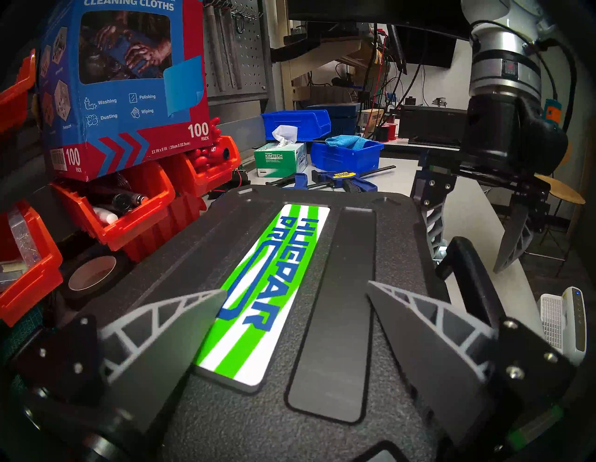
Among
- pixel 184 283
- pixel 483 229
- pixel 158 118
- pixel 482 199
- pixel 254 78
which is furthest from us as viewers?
pixel 254 78

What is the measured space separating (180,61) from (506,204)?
2.854 meters

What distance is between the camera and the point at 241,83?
1.911ft

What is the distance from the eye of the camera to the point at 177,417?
0.068 metres

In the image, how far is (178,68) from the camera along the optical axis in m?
0.235

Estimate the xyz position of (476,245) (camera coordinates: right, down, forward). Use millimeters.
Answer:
(276, 21, 318)

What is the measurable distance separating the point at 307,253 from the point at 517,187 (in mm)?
218

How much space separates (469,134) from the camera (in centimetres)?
18.7

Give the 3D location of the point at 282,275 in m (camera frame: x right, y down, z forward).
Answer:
(-0.008, 0.026, 0.131)

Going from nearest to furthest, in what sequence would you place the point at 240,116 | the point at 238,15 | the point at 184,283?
the point at 184,283 → the point at 238,15 → the point at 240,116

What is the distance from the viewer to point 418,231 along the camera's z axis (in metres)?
0.158

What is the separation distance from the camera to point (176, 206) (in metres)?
0.363

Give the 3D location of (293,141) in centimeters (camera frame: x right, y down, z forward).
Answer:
(-1.0, -26.2, 64.4)

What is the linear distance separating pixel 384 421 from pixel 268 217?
0.502 feet

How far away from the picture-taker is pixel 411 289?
0.373 ft

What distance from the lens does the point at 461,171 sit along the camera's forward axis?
0.195 m

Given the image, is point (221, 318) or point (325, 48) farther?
point (325, 48)

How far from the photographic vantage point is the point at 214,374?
0.273 ft

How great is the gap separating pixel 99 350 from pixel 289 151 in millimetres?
587

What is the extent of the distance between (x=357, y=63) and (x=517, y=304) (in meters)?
1.411

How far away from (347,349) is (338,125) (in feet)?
3.191

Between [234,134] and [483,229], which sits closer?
[483,229]
